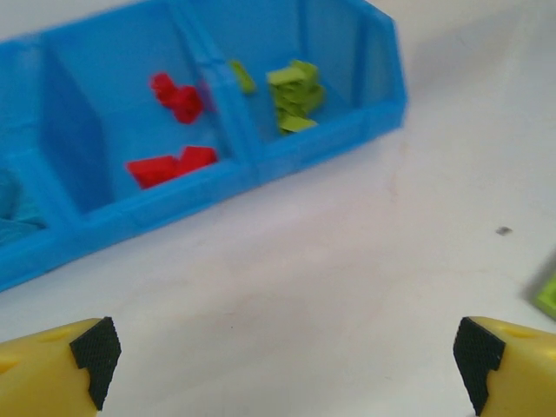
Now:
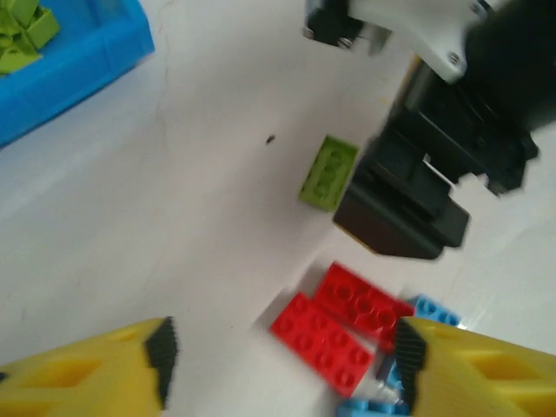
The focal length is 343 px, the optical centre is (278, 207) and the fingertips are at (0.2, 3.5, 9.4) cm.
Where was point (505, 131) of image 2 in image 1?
out of view
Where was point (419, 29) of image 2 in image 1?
out of view
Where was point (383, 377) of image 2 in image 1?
out of view
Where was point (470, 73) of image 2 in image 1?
out of view
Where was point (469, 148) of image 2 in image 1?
out of view
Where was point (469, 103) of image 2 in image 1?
out of view
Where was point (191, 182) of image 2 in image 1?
[412, 251]
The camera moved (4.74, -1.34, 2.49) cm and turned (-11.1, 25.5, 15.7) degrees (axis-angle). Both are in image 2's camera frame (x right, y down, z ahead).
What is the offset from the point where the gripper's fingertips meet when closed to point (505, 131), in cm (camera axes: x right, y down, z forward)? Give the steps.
In image 1: out of view, so can't triangulate
Depth by eye ≈ 14.9 cm
Right of the camera ≈ 10.0 cm
Down from the camera ≈ -3.4 cm
Offset = (right, down, depth) − fingertips = (10.0, -3.4, 14.9) − (0.2, 3.5, 9.4) = (9.8, -6.9, 5.5) cm
Is that point where the fingertips would close? no
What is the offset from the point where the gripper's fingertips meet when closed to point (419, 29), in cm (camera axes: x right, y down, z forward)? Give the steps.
In image 1: out of view, so can't triangulate
Depth by eye ≈ 14.2 cm
Right of the camera = (x − centre x) × depth ÷ focal length = (419 − 278) × 14.2 ÷ 343 = 5.8 cm
Down from the camera = (y − centre y) × depth ÷ focal length = (29 − 207) × 14.2 ÷ 343 = -7.4 cm
Offset = (right, down, depth) − fingertips = (5.8, -7.4, 14.2) − (0.2, 3.5, 9.4) = (5.6, -10.9, 4.8) cm
Is that point where the fingertips would close? no
